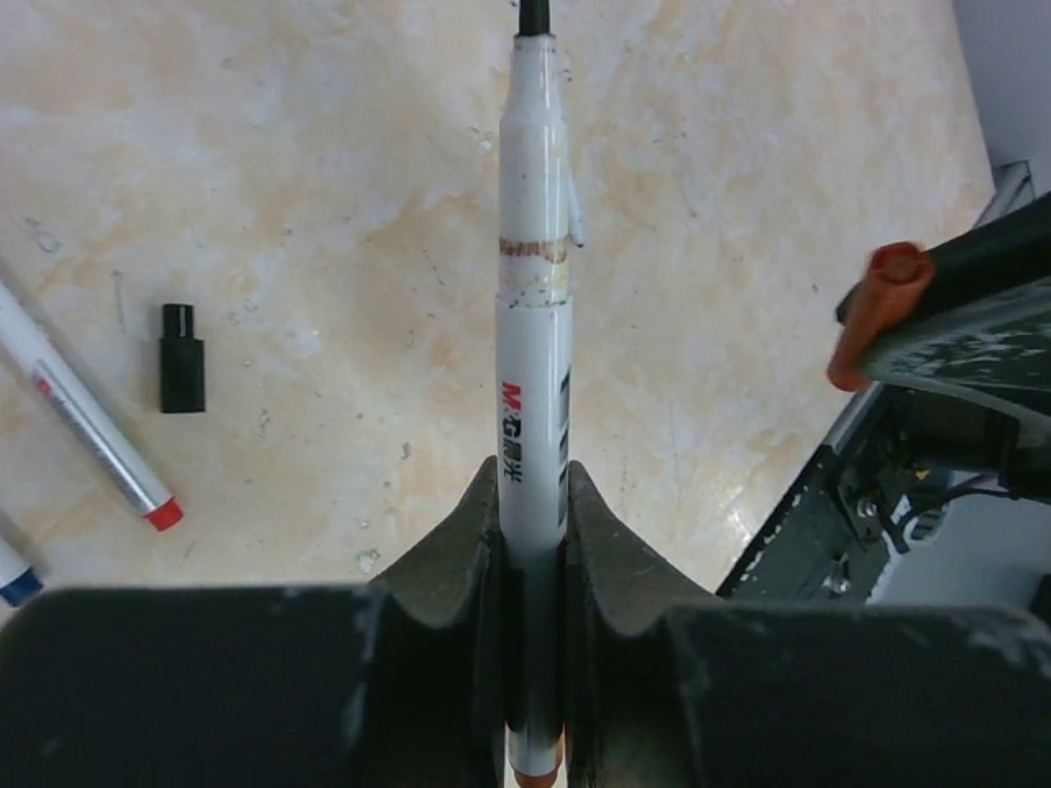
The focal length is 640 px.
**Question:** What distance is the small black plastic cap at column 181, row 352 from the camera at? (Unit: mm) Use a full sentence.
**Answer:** The estimated depth of the small black plastic cap at column 181, row 352 from the camera is 192 mm.

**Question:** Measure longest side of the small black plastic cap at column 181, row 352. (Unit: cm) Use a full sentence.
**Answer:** Measured along its longest side, the small black plastic cap at column 181, row 352 is about 3 cm.

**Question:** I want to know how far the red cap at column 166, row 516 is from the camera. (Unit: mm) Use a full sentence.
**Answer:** The range from the camera to the red cap at column 166, row 516 is 194 mm.

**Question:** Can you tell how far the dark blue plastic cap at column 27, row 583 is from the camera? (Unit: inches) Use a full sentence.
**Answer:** From the lens, the dark blue plastic cap at column 27, row 583 is about 7 in away.

